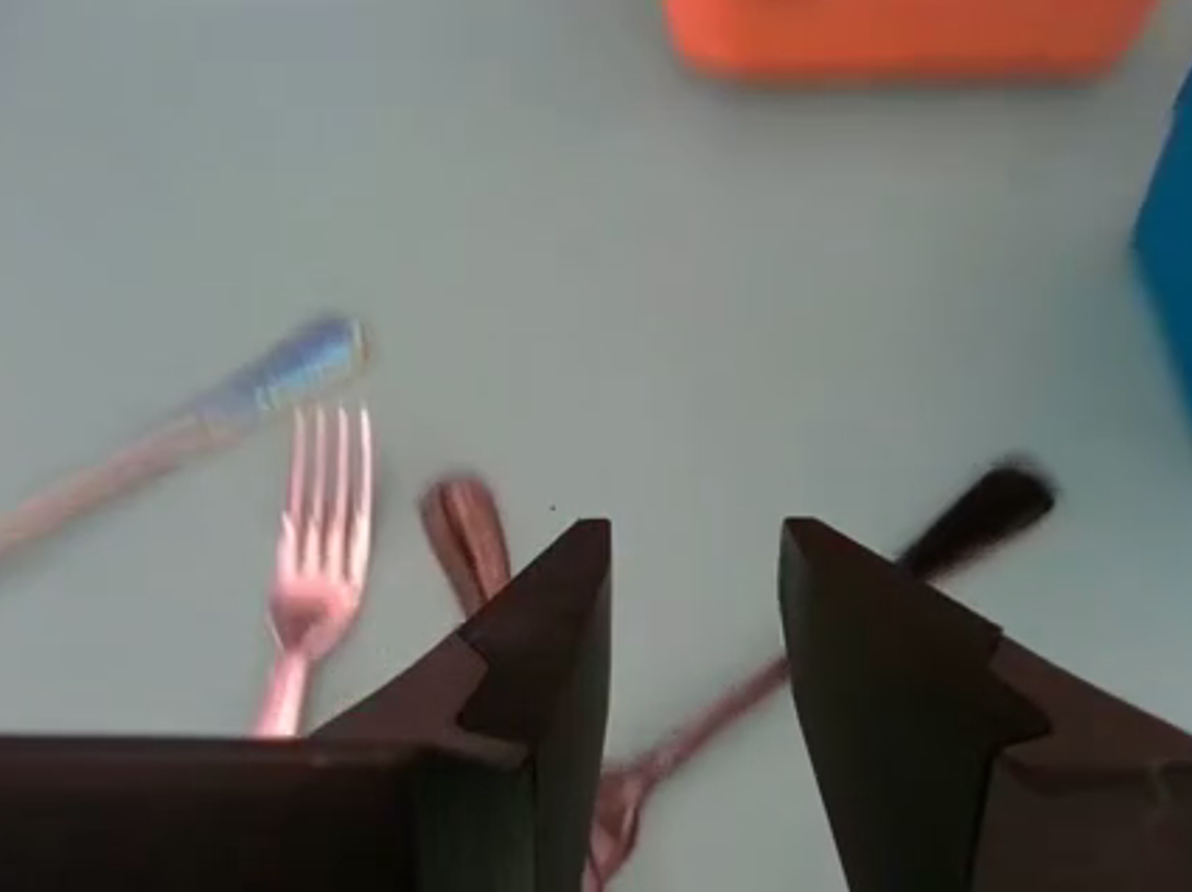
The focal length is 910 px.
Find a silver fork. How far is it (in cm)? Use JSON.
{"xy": [318, 545], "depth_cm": 25.0}
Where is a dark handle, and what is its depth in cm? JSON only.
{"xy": [977, 506], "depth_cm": 24.8}
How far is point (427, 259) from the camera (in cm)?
31.0
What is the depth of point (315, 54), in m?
0.379
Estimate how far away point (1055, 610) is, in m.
0.233
